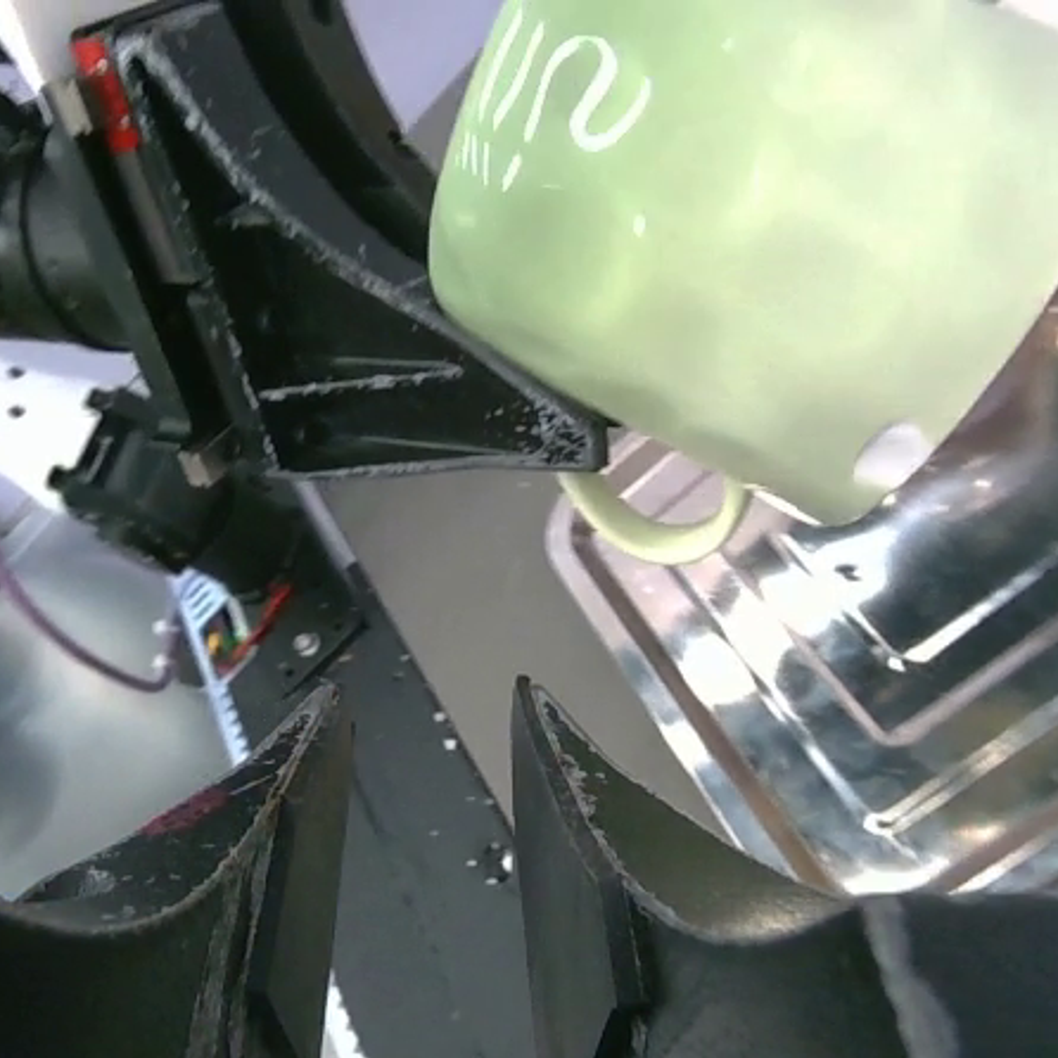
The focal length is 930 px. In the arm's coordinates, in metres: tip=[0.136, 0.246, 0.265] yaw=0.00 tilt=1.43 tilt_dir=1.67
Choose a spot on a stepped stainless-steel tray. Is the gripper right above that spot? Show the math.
Stepped stainless-steel tray: pixel (954, 689)
Spot straight below the gripper: (832, 931)
Error right in the image ≈ 0.060 m
Error up in the image ≈ 0.079 m
Image right, in the arm's axes = (cos(yaw), sin(yaw)) = (cos(0.00), sin(0.00)) = (1.000, 0.000)
Image up, in the arm's axes = (-sin(yaw), cos(yaw)) = (0.000, 1.000)
Move = error right * image right + error up * image up = 0.060 * (1.000, 0.000) + 0.079 * (0.000, 1.000) = (0.060, 0.079) m
Target = tip + move = (0.136, 0.246) + (0.060, 0.079) = (0.196, 0.325) m
Length of the move = sqrt(0.060^2 + 0.079^2) = 0.099 m
Lined up (within 0.02 m)? 0.099 >= 0.02, so no
